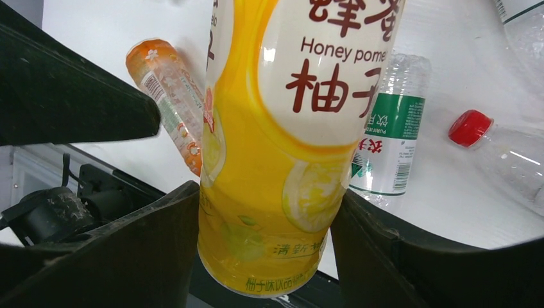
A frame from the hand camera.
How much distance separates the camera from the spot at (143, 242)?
7.6cm
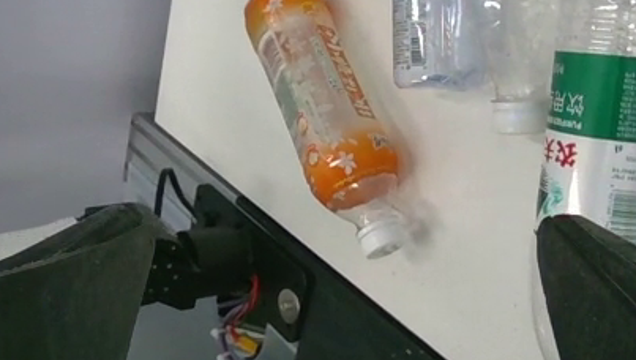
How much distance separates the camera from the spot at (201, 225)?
70.7cm
